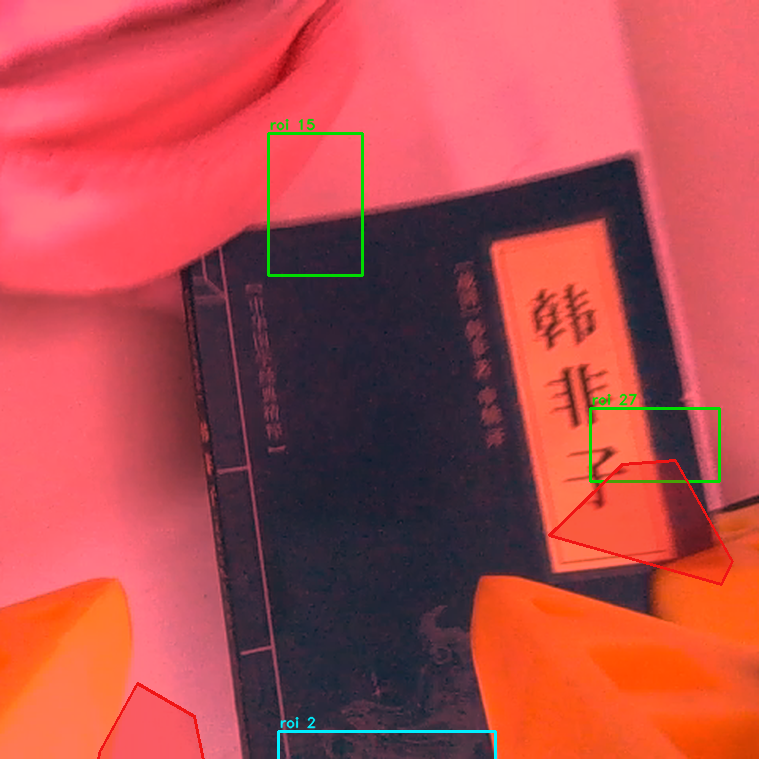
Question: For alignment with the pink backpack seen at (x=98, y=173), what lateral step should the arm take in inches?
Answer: left 1.7 inches

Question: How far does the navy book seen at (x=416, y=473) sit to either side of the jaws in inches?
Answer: right 1.2 inches

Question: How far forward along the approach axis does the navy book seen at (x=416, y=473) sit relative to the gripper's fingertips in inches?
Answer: about 2.8 inches

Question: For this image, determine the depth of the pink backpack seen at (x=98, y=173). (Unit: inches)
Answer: about 5.1 inches

